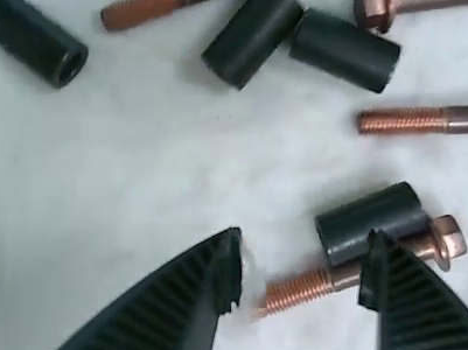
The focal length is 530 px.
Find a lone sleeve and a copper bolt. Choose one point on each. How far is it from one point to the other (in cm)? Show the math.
Lone sleeve: at (28, 36), depth ≈ 16.4 cm
Copper bolt: at (295, 289), depth ≈ 17.8 cm
Gap across the image ≈ 11.7 cm
Depth gap = 17.8 - 16.4 = 1.4 cm
Straight-line distance = √(gap across the image² + depth gap²) = √(11.7² + 1.4²) = 11.8 cm
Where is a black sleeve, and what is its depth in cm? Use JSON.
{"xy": [377, 217], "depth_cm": 16.8}
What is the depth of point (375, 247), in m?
0.12
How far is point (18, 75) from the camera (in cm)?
17.9
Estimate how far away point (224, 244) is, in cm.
12.2
